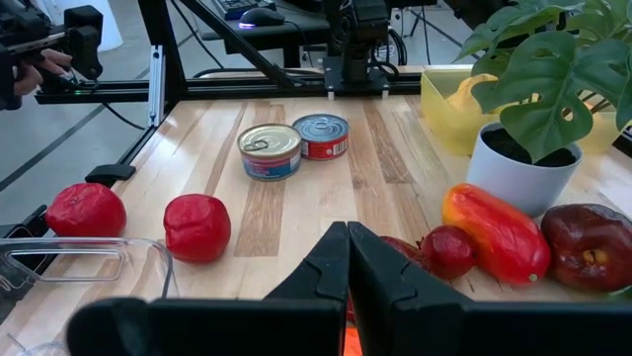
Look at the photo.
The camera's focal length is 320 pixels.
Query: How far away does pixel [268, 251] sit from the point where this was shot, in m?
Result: around 0.333 m
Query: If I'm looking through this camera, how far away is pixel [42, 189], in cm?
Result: around 183.8 cm
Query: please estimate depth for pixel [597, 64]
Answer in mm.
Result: around 224 mm
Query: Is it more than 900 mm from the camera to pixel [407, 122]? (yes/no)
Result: no
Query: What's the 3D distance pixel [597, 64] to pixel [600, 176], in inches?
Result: around 11.1 in
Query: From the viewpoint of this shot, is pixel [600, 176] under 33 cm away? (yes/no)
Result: no
